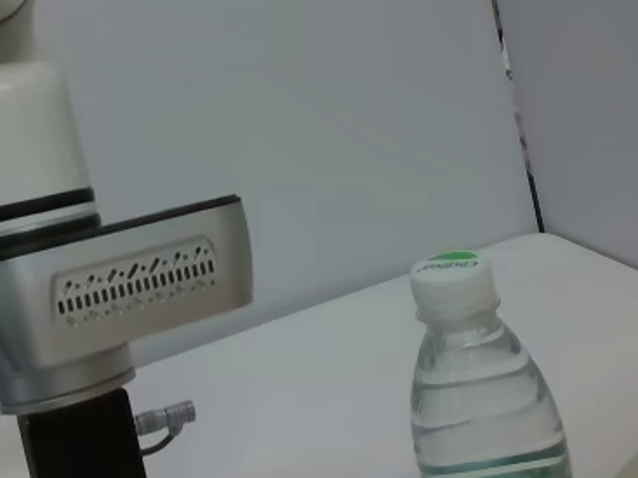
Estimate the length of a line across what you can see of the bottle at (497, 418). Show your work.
Real size ≈ 5.7 cm
Edges: (413, 434), (555, 408)
Apparent size = sqrt((555 - 413)^2 + (434 - 408)^2) = 144 px
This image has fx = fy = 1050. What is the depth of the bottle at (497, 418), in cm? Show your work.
Distance = focal length * real size / apparent size = 1050 * 5.7 / 144 = 41.6 cm
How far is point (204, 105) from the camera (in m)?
0.840
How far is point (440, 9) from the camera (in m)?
0.871
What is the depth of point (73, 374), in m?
0.430
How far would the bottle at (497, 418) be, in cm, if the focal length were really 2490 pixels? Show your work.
Distance = focal length * real size / apparent size = 2490 * 5.7 / 144 = 98.6 cm
